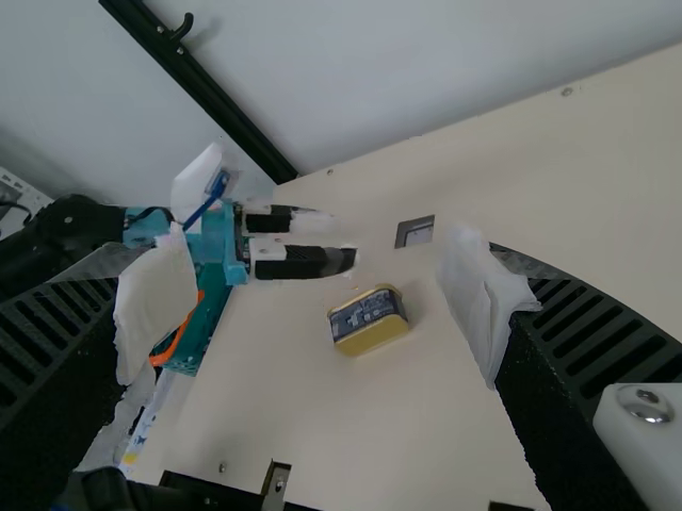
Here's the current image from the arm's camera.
3D dist the basket at x=182, y=338 to pixel x=419, y=131 (centimetres) = 58.5
3D dist pixel x=226, y=130 to pixel x=303, y=317 (centimetres) = 44.0
3D dist pixel x=319, y=479 to pixel x=645, y=356 (centimetres) = 48.6
3D dist pixel x=51, y=196 to pixel x=48, y=133 (centimetres) = 35.1
measured depth of the basket at x=182, y=338 (centimetres) = 76.0
pixel x=51, y=196 camera distance (centimetres) = 134.3
depth at pixel x=226, y=130 (centimetres) = 85.3
pixel x=48, y=133 camera distance (centimetres) = 107.0
